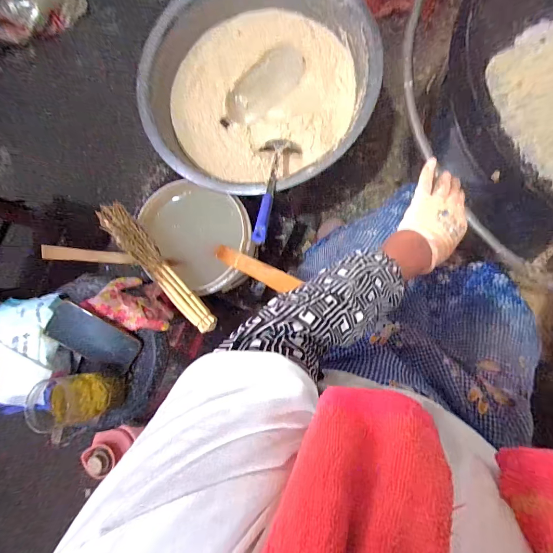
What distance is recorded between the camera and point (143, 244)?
0.631 meters

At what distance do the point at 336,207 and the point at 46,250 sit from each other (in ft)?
2.584

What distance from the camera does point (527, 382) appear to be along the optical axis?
50.8 centimetres

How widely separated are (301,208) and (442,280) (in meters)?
0.504

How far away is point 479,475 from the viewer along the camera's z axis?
0.738 feet

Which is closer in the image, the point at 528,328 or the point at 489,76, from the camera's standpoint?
the point at 489,76

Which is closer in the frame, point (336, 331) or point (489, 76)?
point (336, 331)

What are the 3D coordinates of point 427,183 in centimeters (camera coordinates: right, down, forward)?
(21.7, -13.4, 44.7)

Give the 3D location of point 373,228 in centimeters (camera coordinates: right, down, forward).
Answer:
(16.8, -8.3, 53.4)

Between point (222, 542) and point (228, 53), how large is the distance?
0.927 metres

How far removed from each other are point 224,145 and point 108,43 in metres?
1.075

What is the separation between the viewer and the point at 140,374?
57.4cm

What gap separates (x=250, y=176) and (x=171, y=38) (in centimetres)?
39.0

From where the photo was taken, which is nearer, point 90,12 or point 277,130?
point 277,130

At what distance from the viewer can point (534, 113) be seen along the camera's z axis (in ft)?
1.483

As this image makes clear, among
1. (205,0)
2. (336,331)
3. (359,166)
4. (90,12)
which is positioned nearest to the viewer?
(336,331)

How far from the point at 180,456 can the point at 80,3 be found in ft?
5.711

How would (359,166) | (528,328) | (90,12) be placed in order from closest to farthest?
1. (528,328)
2. (359,166)
3. (90,12)

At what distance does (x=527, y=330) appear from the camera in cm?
52.7

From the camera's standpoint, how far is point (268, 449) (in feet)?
0.590

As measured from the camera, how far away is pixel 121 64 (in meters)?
1.395

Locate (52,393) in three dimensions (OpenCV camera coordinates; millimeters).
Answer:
(-371, 193, 513)

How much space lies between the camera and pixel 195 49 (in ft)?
2.557
